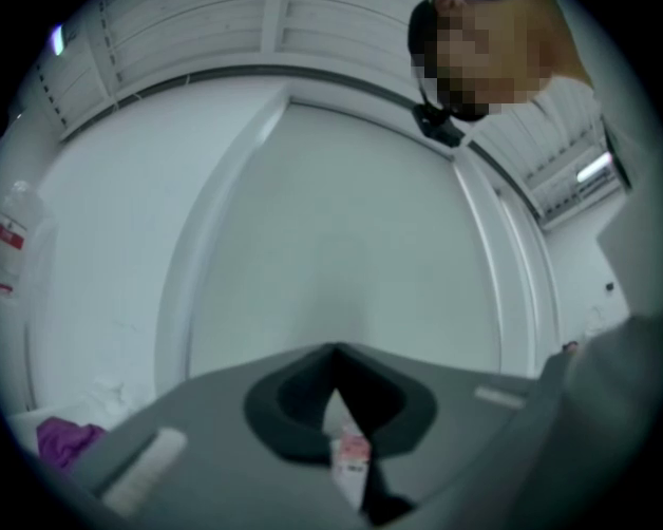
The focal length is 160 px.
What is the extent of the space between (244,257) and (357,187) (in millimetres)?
550

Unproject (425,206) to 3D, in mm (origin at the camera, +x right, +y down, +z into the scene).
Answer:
(519, -324, 770)

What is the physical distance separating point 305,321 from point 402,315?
33.8 cm

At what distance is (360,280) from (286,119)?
1040 millimetres

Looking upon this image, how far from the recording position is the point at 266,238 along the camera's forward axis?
1.615 feet

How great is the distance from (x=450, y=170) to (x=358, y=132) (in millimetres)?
902

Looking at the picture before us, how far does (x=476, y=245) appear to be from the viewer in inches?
32.26

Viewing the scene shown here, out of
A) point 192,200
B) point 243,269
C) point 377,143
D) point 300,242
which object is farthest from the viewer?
point 377,143

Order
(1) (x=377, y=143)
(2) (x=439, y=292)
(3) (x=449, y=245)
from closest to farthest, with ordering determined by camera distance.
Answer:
(2) (x=439, y=292)
(3) (x=449, y=245)
(1) (x=377, y=143)

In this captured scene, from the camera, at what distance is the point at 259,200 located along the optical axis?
1.743ft

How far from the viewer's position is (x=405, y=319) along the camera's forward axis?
0.52 metres

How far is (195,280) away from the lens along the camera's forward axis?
35.0 cm

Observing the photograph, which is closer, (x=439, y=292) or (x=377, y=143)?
(x=439, y=292)

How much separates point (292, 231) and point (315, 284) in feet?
0.64

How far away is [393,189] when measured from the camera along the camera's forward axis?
0.74 meters

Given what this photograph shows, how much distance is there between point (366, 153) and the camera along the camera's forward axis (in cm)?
79.8

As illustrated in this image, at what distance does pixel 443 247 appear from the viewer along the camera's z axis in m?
0.70

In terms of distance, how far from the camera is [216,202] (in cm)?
41.0

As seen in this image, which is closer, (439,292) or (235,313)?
(235,313)

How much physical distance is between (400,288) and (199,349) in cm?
67.2

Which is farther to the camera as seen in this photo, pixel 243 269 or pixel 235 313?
pixel 243 269

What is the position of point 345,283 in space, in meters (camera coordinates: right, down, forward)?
(0.046, 0.060, 0.508)

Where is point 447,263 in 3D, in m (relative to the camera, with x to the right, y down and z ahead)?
(0.561, -0.008, 0.673)
